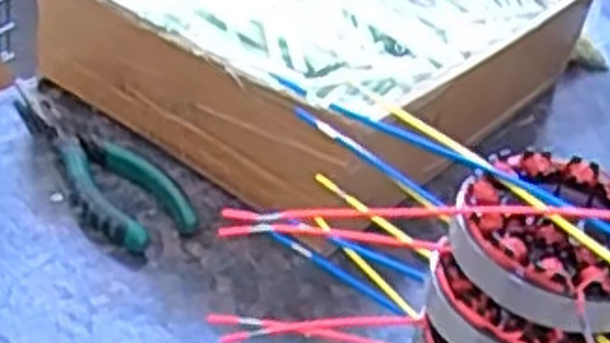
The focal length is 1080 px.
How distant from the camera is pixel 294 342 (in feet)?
1.774

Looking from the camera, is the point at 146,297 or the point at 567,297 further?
the point at 146,297

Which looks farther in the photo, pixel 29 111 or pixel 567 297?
pixel 29 111

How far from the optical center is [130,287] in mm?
549

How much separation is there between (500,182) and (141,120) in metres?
0.256

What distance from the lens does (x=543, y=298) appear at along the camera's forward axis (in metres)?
0.416

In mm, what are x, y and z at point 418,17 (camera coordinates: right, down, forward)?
(70, -95, 670)

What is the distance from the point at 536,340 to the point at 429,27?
0.934ft

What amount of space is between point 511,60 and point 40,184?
0.290m

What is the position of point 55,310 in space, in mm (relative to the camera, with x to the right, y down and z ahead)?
(-120, 67, 525)

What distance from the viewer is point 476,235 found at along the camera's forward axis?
0.431 metres

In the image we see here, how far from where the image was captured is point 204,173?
0.627 meters

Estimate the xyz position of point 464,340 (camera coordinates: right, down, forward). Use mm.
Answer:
(65, 69, 446)

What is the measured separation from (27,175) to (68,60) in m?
0.092

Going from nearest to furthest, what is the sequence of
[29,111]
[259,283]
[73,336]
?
1. [73,336]
2. [259,283]
3. [29,111]

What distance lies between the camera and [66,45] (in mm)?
657

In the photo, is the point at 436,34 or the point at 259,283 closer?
the point at 259,283

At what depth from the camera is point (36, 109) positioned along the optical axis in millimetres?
638

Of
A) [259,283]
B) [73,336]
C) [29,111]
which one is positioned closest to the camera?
[73,336]

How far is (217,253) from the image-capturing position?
577 mm

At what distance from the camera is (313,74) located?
23.33 inches

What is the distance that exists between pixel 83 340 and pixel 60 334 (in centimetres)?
1.1

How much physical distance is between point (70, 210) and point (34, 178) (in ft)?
0.110
